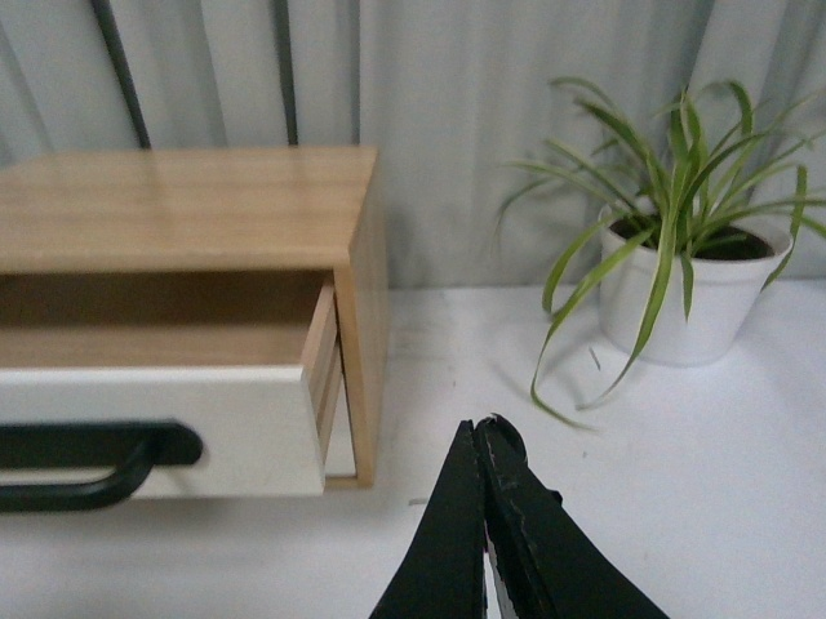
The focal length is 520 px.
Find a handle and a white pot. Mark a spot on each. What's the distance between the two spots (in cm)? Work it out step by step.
Handle: pixel (159, 441), depth ≈ 23.3 cm
White pot: pixel (727, 284), depth ≈ 47.7 cm
Difference across the image ≈ 41.9 cm
Depth difference = 47.7 − 23.3 = 24.4 cm
Straight-line distance = √(difference across the image² + depth difference²) = √(41.9² + 24.4²) = 48.5 cm
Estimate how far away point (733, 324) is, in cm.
52.2
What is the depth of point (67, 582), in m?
0.359
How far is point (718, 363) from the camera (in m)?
0.553
